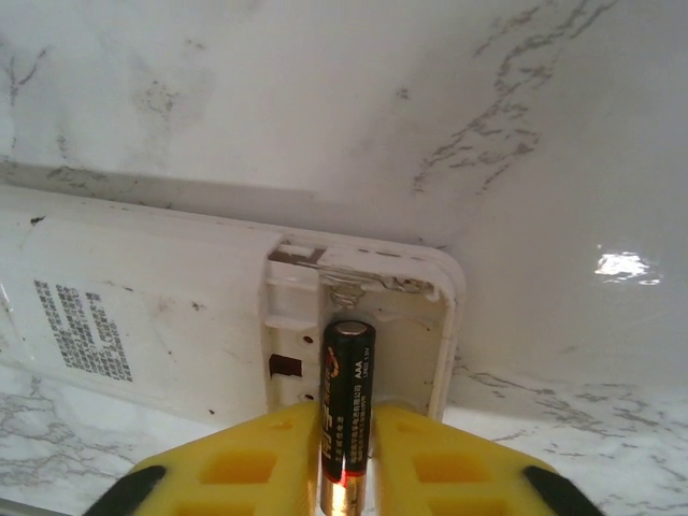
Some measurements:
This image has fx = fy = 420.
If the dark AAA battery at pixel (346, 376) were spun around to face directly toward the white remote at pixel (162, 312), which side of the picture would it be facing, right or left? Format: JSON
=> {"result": "left"}
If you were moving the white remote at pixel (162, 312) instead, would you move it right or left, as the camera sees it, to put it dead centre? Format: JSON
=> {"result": "right"}
